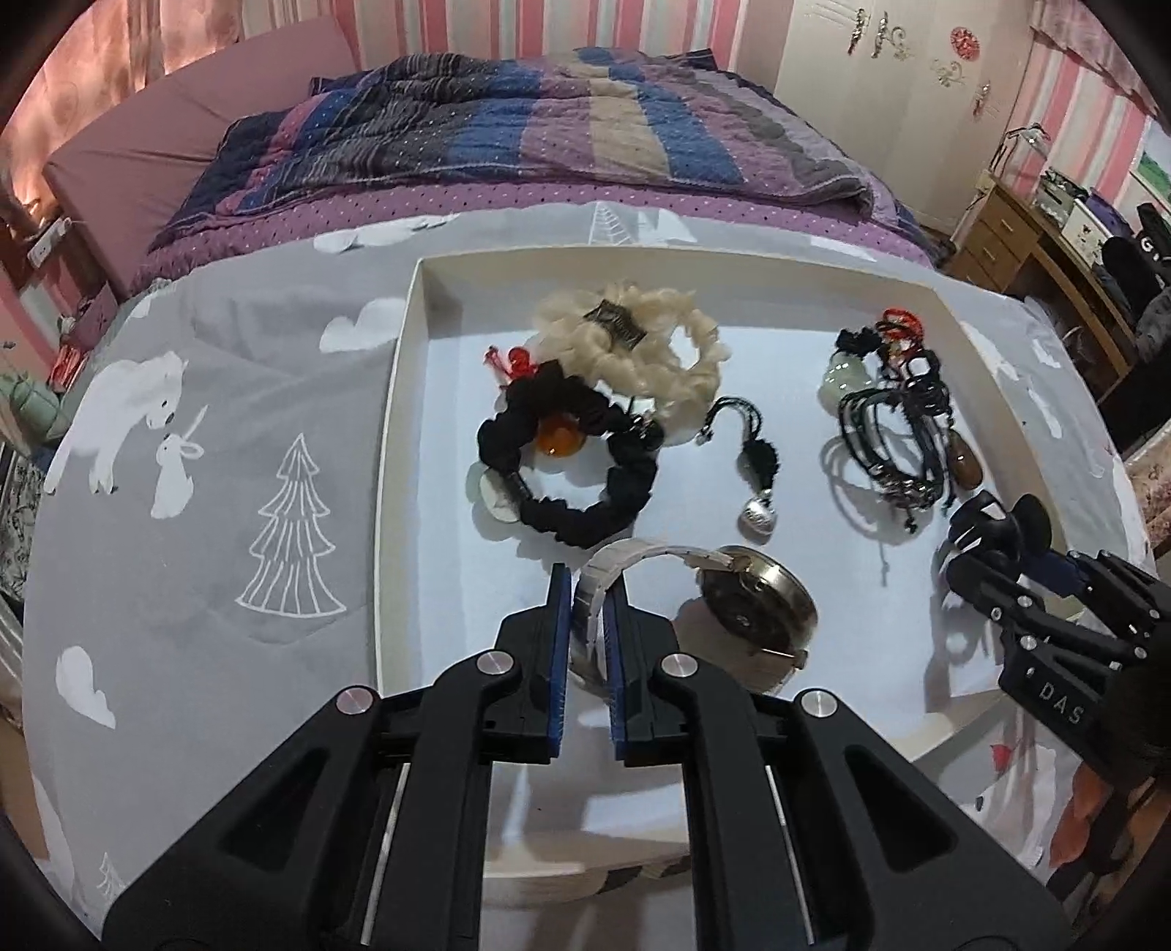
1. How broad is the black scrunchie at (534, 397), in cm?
6.3 cm wide.
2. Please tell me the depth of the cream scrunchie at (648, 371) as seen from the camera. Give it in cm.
The depth is 17.2 cm.
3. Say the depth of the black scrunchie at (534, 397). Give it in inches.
Estimated at 6.5 in.
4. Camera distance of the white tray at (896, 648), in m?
It's 0.145 m away.
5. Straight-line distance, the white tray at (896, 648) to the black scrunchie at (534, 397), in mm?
182 mm or so.
